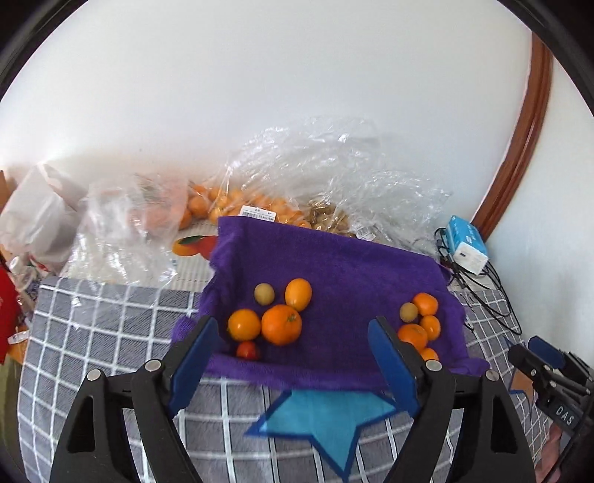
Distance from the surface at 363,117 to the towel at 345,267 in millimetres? 269
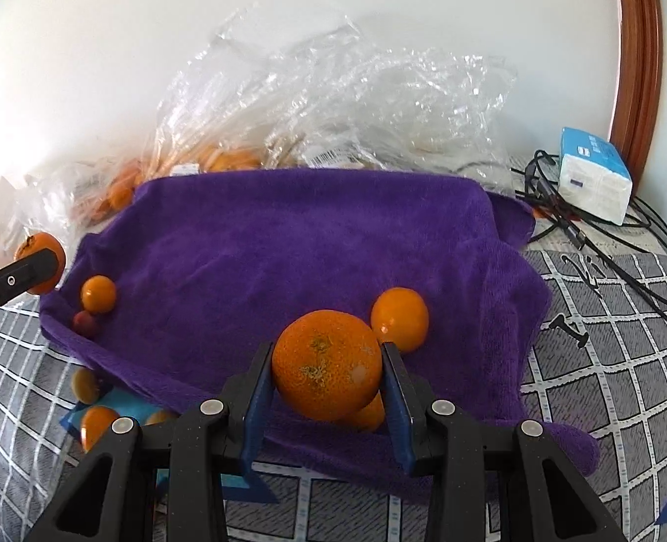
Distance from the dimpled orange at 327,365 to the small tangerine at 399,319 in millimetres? 67
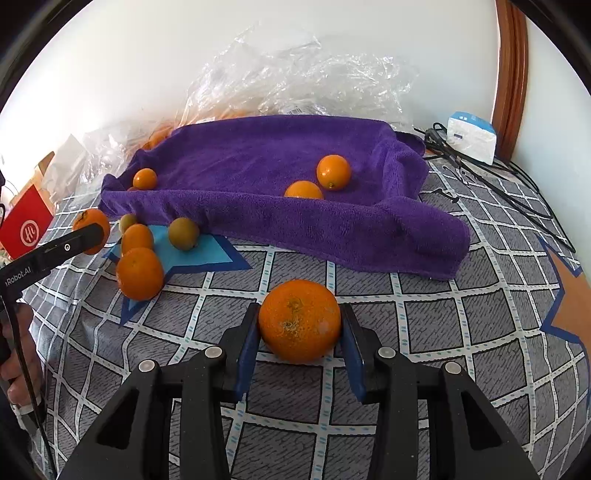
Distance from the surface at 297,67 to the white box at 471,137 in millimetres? 321
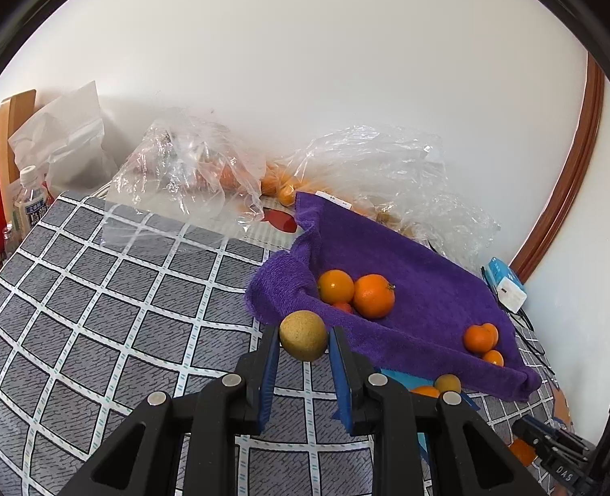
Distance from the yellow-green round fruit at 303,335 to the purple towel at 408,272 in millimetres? 270
